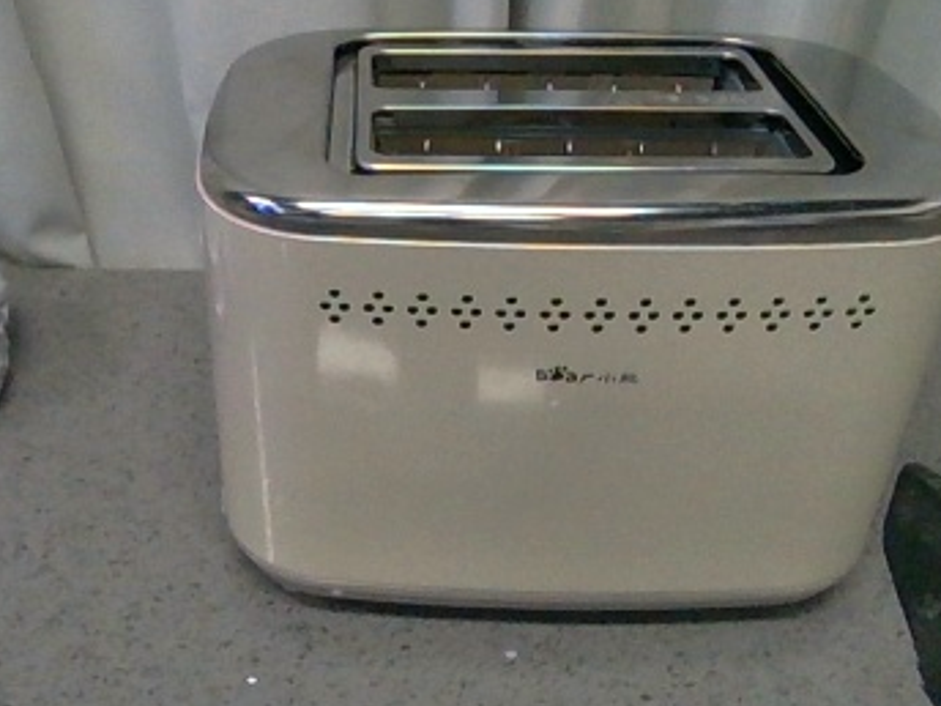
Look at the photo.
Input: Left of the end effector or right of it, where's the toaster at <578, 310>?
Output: Right
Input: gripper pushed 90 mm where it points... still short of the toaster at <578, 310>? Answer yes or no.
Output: Yes
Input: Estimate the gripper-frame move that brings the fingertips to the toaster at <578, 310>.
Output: Right 67 mm, down 112 mm and forward 201 mm
